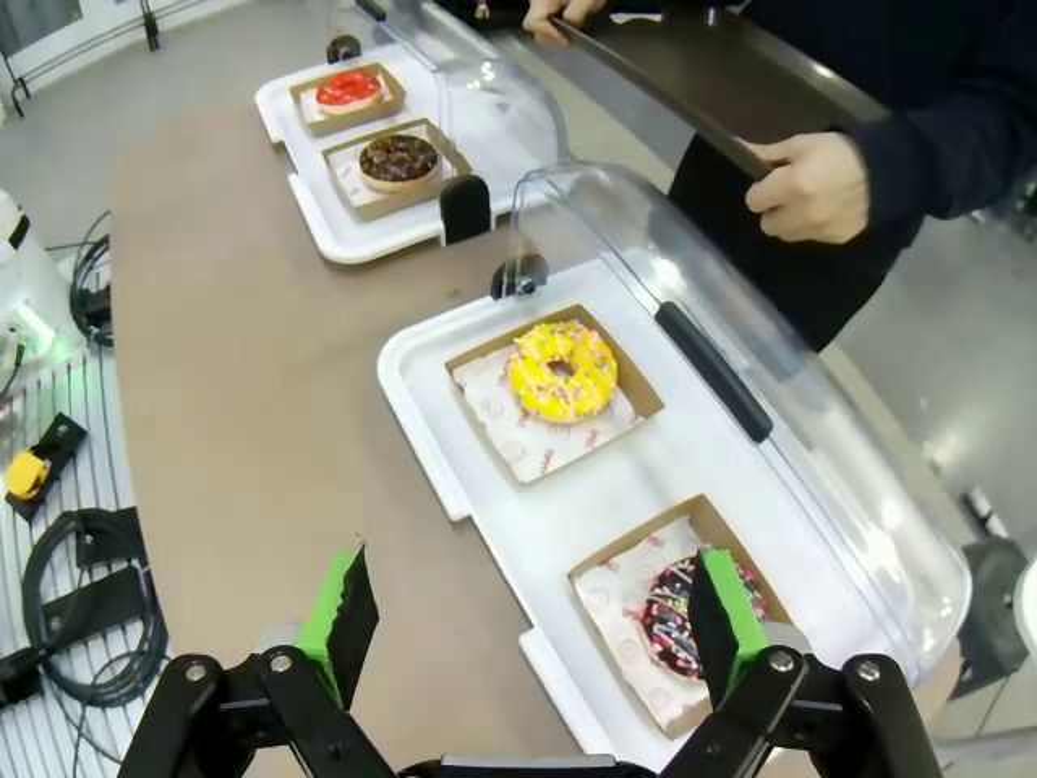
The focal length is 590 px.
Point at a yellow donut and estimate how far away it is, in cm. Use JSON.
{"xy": [563, 371], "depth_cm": 51.0}
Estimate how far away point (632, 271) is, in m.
0.356
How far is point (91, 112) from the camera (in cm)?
208.2
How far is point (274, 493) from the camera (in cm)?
45.8
